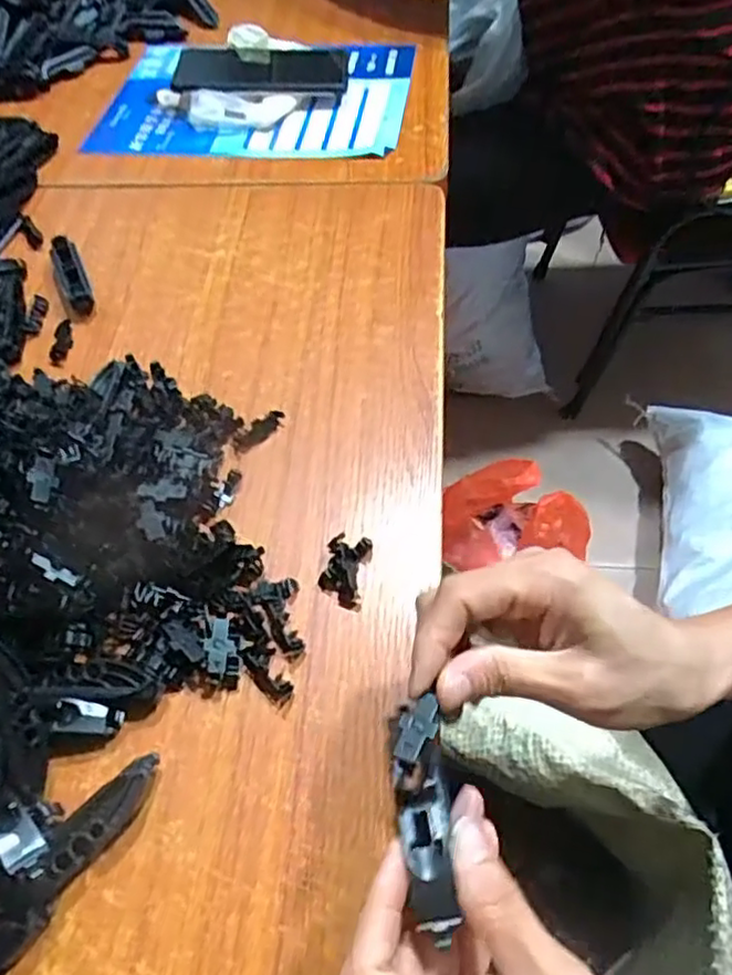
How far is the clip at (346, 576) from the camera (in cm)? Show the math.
Edge pixels: (364, 537), (348, 610)
Physical size: about 3.9 cm
Size in the image = sqrt((364 - 348)^2 + (610 - 537)^2) = 75 px
Focal length: about 690 px
Distance = focal length * physical size / size in the image = 690 * 3.9 / 75 = 35.9 cm
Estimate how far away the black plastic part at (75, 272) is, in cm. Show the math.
Edge pixels: (56, 236), (85, 319)
Physical size: about 6.4 cm
Size in the image = sqrt((85 - 56)^2 + (319 - 236)^2) = 88 px
Distance = focal length * physical size / size in the image = 690 * 6.4 / 88 = 50.2 cm
